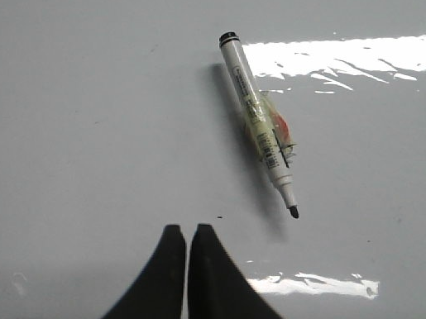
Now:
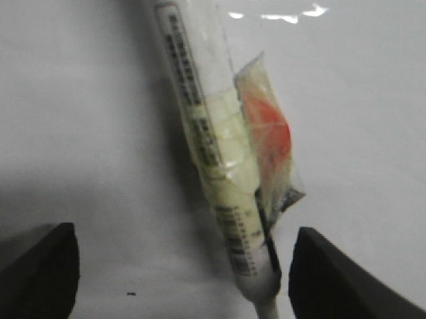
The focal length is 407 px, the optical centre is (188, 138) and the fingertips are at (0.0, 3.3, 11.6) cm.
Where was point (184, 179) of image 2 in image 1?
[245, 153]
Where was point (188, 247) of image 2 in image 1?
[248, 190]
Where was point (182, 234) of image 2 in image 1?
[245, 183]
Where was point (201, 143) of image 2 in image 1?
[249, 109]
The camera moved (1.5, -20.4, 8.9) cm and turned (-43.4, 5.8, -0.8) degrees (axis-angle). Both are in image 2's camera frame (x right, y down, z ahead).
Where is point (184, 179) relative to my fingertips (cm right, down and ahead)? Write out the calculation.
In image 1: (245, 153)
Lens distortion: small
With the camera's turn undone = (245, 153) rotated by (43.4, -5.8, 0.8) degrees = (215, -217)
Disparity in y = -217 - 179 = -396 px
Pixels from centre = -217 - 138 = -355 px
Depth = (focal length * move down - pixels from centre * move ahead) / disparity = (407 * (-20.4) - (-355) * 8.9) / (-396) = (-8302.8 - (-3159.5)) / (-396) = -5143.3 / (-396) = 13.0 cm
Right of the camera = (x - centre x) * depth / focal length = (184 - 188) * 13.0 / 407 = -0.1 cm
Down from the camera = (y - centre y) * depth / focal length = (179 - 138) * 13.0 / 407 = 1.3 cm
From the fingertips = (right, down, depth) - fingertips = (-0.1, 1.3, 13.0) - (0.0, 3.3, 11.6) = (-0.1, -2.0, 1.4) cm
Would the fingertips close on that exact spot? no
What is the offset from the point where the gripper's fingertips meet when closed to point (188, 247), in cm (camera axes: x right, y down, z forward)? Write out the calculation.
In image 1: (248, 190)
Lens distortion: small
With the camera's turn undone = (248, 190) rotated by (43.4, -5.8, 0.8) degrees = (215, -157)
Disparity in y = -157 - 247 = -404 px
Pixels from centre = -157 - 138 = -295 px
Depth = (focal length * move down - pixels from centre * move ahead) / disparity = (407 * (-20.4) - (-295) * 8.9) / (-404) = (-8302.8 - (-2625.5)) / (-404) = -5677.3 / (-404) = 14.1 cm
Right of the camera = (x - centre x) * depth / focal length = (188 - 188) * 14.1 / 407 = 0.0 cm
Down from the camera = (y - centre y) * depth / focal length = (247 - 138) * 14.1 / 407 = 3.8 cm
From the fingertips = (right, down, depth) - fingertips = (0.0, 3.8, 14.1) - (0.0, 3.3, 11.6) = (0.0, 0.5, 2.5) cm
Would the fingertips close on that exact spot? no
